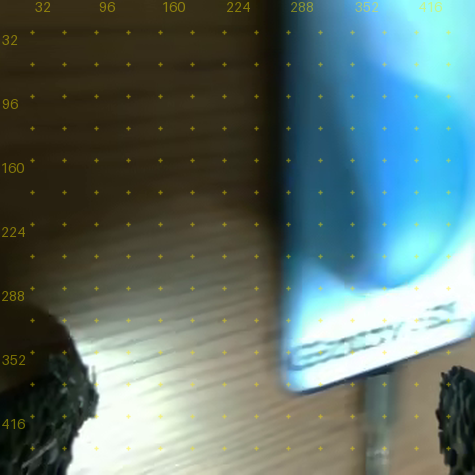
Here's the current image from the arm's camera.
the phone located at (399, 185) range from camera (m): 0.111
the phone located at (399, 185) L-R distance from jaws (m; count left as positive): -0.036
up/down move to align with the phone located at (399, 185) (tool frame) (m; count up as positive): 0.036
